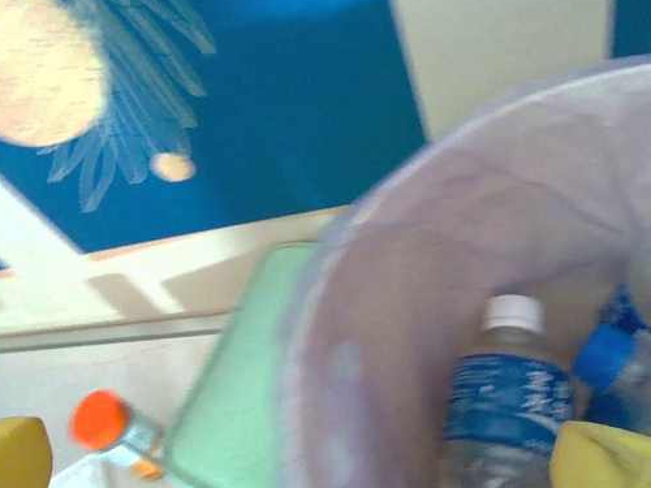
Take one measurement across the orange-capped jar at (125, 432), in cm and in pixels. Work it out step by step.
True size ≈ 5.0 cm
Opposite edges: (107, 460), (138, 413)
Size in pixels = √((138 - 107)² + (460 - 413)²) = 56 px
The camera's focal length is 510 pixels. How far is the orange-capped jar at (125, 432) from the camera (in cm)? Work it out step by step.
Depth = focal length · true size / size in pixels = 510 · 5.0 / 56 = 45.5 cm
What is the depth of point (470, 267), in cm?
27.3
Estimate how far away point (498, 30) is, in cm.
32.9
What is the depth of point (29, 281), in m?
0.667
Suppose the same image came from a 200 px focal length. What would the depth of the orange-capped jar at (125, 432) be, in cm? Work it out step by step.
Depth = focal length · true size / size in pixels = 200 · 5.0 / 56 = 17.9 cm
